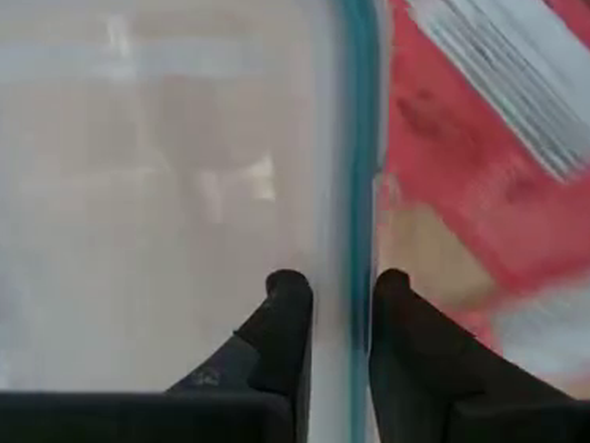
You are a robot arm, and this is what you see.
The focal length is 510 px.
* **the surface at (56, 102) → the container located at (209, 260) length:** 8 centimeters.
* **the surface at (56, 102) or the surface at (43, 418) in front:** The surface at (43, 418).
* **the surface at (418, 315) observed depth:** 8 centimeters.
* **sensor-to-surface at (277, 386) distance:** 6 centimeters.
